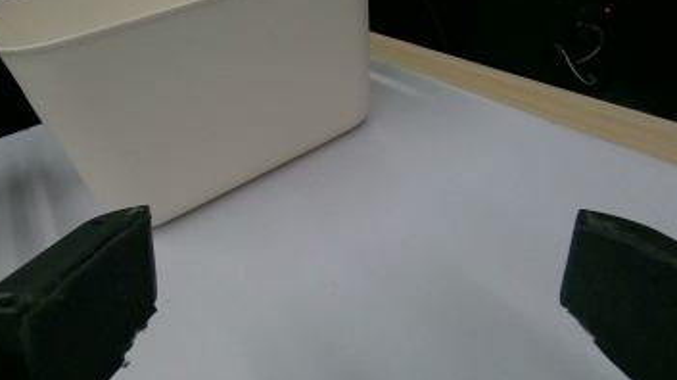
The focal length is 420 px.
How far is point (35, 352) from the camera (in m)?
0.06
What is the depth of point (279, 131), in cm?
32.1
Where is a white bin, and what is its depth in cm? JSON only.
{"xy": [185, 60], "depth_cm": 25.3}
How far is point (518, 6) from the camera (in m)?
1.16
